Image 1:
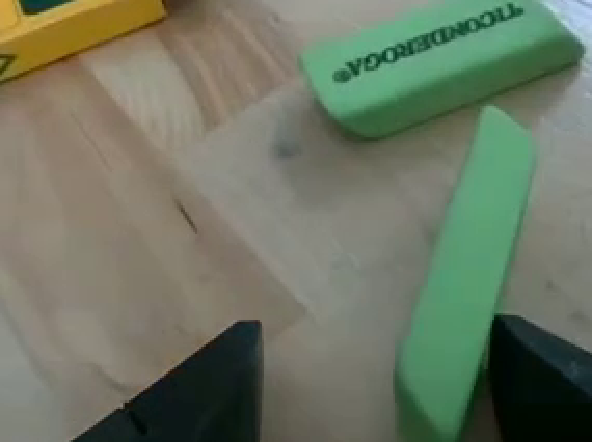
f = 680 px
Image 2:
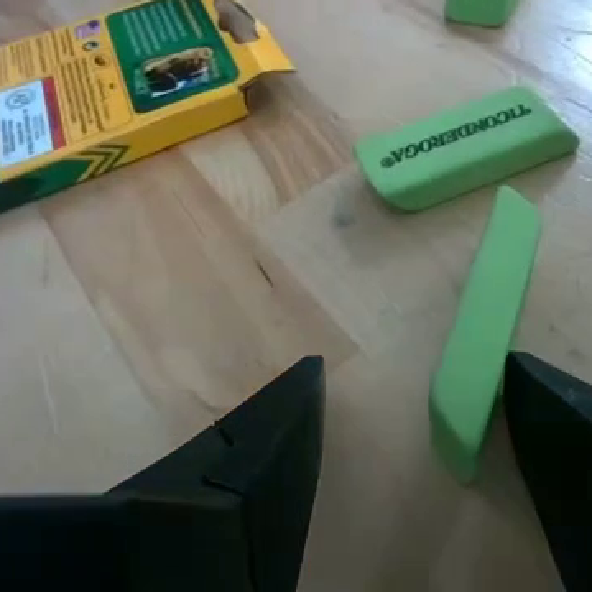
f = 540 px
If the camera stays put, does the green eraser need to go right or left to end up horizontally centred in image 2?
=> left
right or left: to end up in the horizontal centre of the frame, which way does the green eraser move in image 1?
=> left
